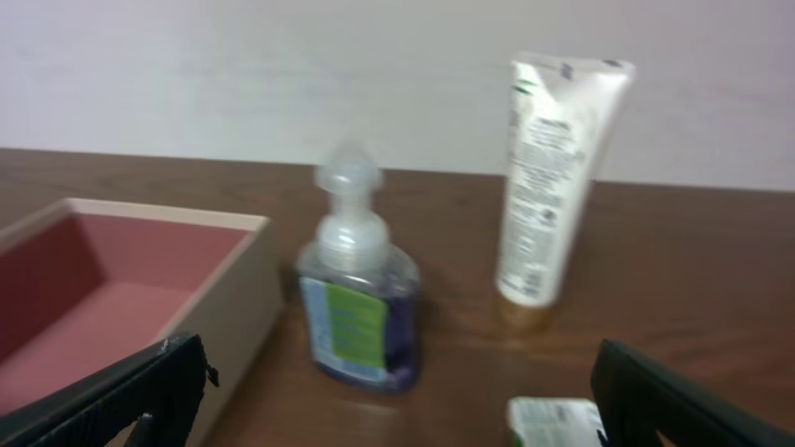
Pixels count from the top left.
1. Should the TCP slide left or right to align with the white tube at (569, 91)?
Right, no doubt.
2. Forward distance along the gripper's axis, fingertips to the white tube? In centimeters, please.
Approx. 19.0 centimeters.
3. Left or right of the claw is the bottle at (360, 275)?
My answer: left.
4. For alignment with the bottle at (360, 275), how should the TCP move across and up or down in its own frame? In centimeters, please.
The gripper should go 2.0 centimeters to the left and 5.3 centimeters down.
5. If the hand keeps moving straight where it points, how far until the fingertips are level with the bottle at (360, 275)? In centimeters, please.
About 12.7 centimeters, forward only.
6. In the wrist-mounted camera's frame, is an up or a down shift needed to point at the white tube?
Direction: up.
